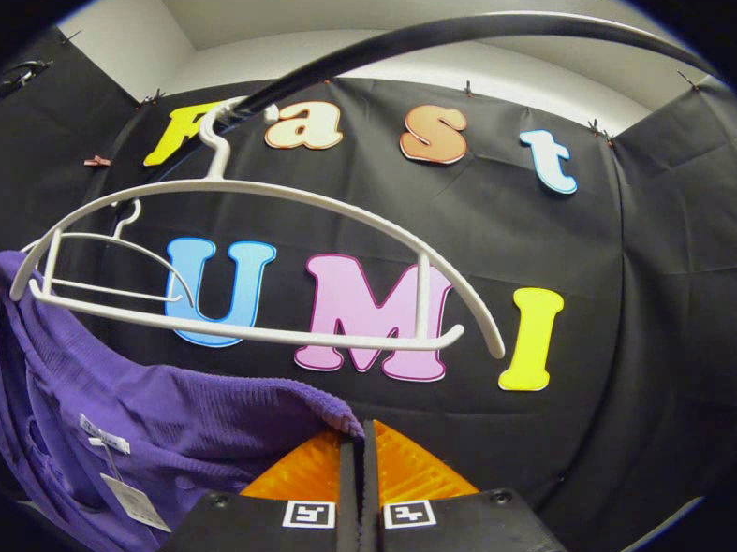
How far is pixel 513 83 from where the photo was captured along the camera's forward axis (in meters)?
0.955

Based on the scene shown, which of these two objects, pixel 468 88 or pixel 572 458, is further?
pixel 468 88

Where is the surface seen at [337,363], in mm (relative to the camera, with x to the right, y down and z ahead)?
(-70, 228, 661)

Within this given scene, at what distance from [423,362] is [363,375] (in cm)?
14.4

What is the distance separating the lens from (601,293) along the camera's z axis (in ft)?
2.319

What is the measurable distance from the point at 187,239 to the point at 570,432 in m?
1.273

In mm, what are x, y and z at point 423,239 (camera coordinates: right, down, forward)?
(135, -102, 715)

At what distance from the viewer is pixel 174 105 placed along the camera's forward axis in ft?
2.569

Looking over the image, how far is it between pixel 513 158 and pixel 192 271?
3.167 ft

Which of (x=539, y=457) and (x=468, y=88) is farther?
(x=468, y=88)

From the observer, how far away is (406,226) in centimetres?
71.9

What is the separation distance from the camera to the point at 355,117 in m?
0.771

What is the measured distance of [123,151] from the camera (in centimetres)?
73.9

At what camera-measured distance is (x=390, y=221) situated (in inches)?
28.37

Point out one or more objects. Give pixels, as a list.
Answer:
- black rail (411, 40)
- hanger (252, 193)

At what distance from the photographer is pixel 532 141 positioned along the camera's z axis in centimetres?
77.2

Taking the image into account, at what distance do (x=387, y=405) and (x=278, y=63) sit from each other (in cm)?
156.5
